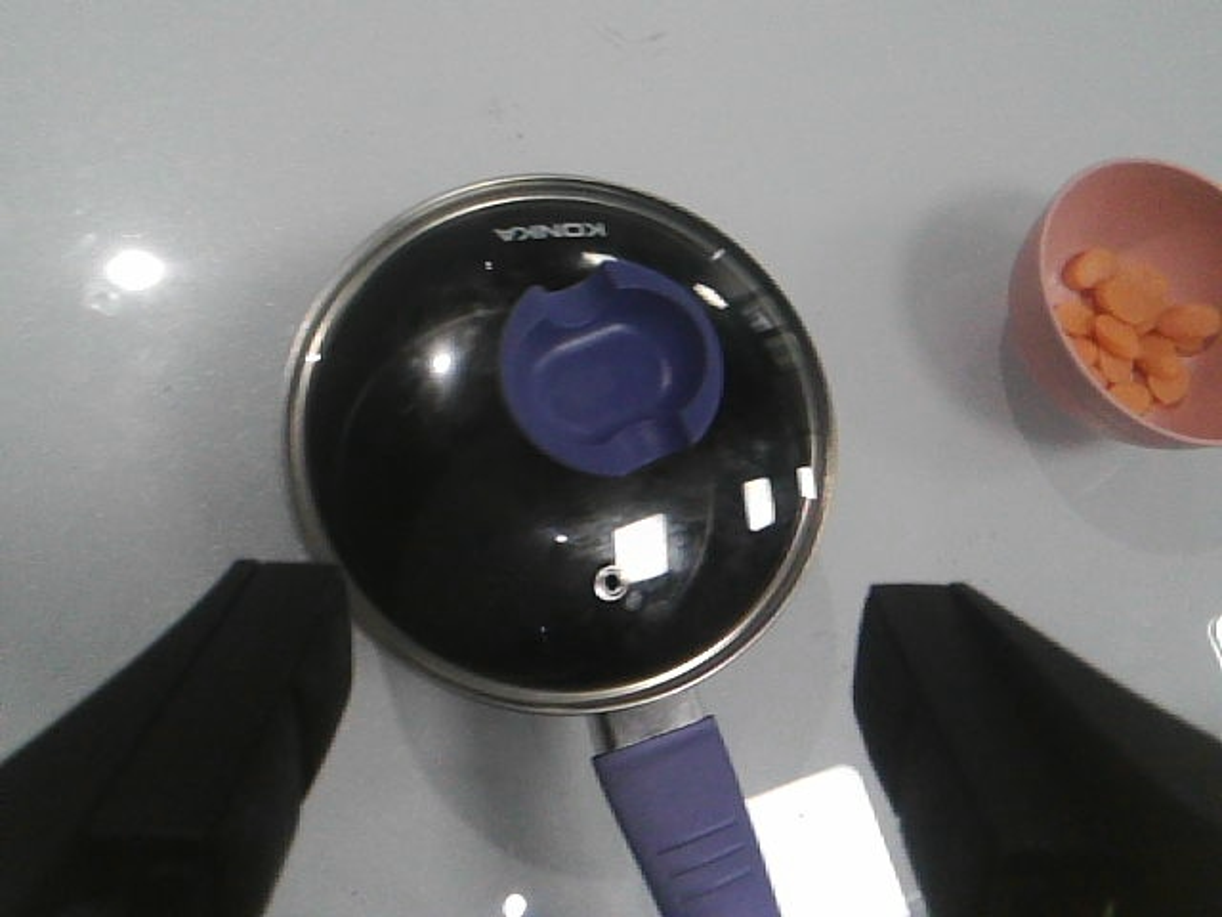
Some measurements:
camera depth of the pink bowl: 44 centimetres
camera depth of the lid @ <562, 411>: 24 centimetres
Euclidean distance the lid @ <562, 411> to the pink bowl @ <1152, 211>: 34 centimetres
